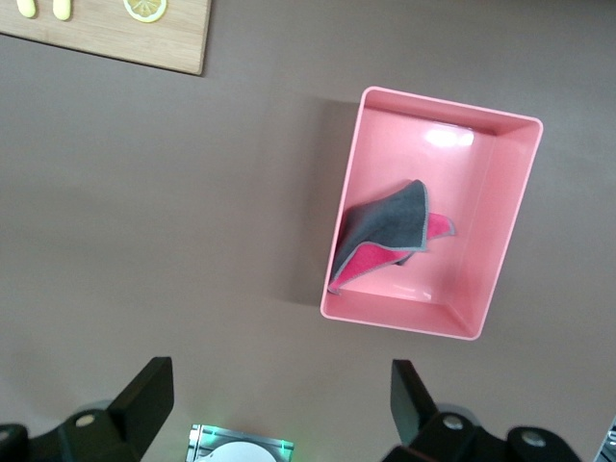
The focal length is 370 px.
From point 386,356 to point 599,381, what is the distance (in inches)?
15.62

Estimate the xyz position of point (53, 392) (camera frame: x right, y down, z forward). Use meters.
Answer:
(-0.469, 0.292, 0.674)

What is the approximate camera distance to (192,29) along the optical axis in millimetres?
531

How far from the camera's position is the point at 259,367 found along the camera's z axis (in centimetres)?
66.6

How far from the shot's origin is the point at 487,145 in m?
0.581

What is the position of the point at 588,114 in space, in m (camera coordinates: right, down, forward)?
(0.430, -0.183, 0.571)

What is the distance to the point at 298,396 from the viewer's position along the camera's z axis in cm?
68.1

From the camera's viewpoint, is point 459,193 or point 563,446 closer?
point 563,446

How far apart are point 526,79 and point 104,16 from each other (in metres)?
0.625

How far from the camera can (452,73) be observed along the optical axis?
0.557 m

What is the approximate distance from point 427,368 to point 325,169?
40.0 cm

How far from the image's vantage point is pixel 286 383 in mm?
675

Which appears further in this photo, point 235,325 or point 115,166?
point 235,325

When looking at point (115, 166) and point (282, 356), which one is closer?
point (115, 166)

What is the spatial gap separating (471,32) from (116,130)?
554mm

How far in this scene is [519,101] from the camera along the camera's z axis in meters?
0.567

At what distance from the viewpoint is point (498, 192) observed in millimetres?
556

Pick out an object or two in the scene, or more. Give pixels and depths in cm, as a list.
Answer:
- bin [514,193]: 51.7 cm
